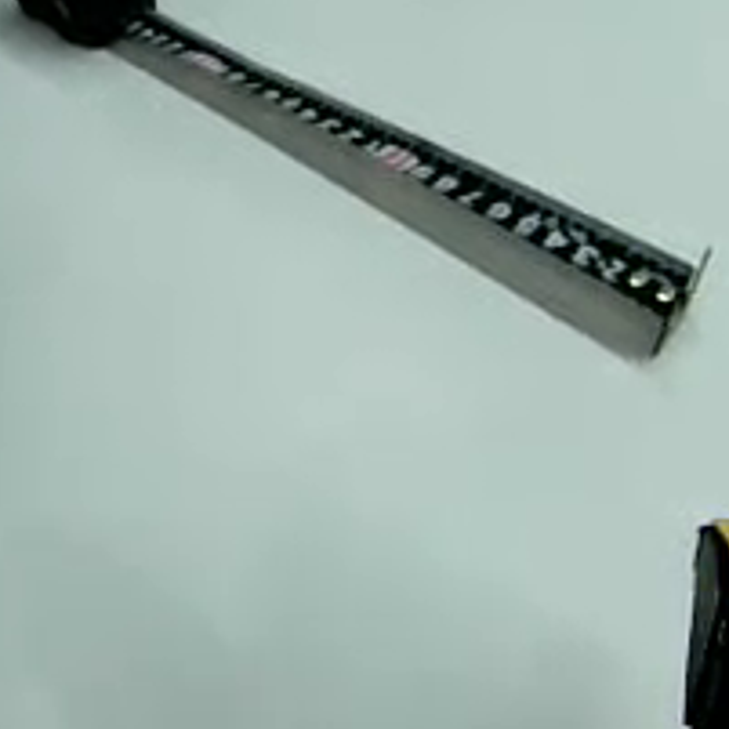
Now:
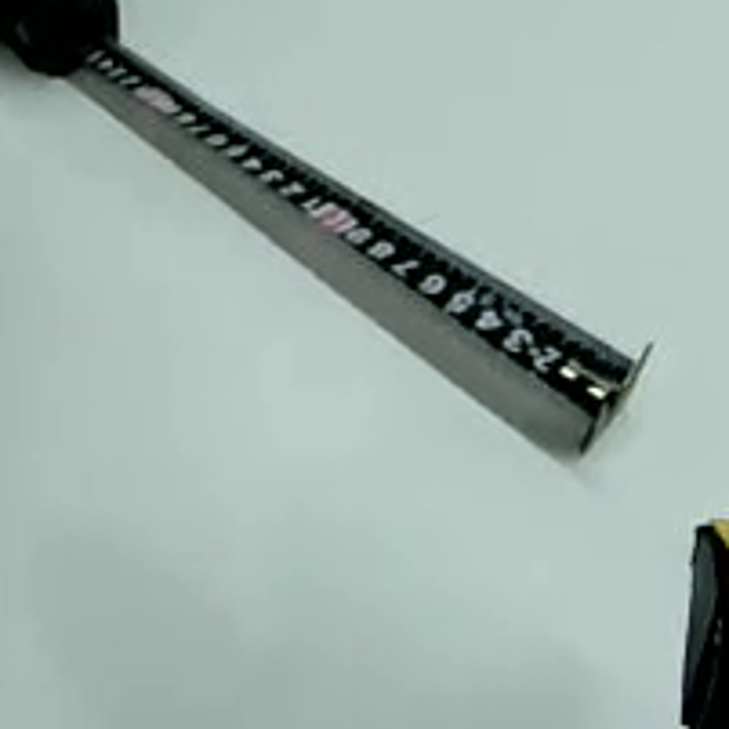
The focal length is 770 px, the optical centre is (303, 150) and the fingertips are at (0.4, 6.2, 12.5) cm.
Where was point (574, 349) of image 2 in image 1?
[638, 260]
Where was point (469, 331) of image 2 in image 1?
[536, 248]
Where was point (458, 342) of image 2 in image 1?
[523, 259]
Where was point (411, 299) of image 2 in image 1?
[477, 225]
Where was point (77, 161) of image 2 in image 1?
[122, 128]
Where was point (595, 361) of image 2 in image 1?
[659, 268]
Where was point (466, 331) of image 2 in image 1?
[532, 248]
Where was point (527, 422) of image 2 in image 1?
[595, 330]
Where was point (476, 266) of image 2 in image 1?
[539, 192]
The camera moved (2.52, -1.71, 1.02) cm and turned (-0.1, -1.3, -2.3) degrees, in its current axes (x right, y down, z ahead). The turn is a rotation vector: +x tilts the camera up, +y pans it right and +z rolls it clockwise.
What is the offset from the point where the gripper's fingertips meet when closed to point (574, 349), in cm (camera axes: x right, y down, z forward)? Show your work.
Match in image 1: (638, 260)
Lens distortion: too large to triangulate
Depth by eye ≈ 18.4 cm
Right of the camera ≈ 7.0 cm
Down from the camera ≈ 5.1 cm
Offset = (right, down, depth) - fingertips = (7.0, 5.1, 18.4) - (0.4, 6.2, 12.5) = (6.6, -1.1, 5.9) cm
Between the fingers? no
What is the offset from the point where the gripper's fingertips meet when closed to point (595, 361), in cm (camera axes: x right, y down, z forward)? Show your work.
Match in image 1: (659, 268)
Lens distortion: too large to triangulate
Depth by eye ≈ 18.0 cm
Right of the camera ≈ 7.4 cm
Down from the camera ≈ 5.4 cm
Offset = (right, down, depth) - fingertips = (7.4, 5.4, 18.0) - (0.4, 6.2, 12.5) = (7.0, -0.8, 5.5) cm
Between the fingers? no
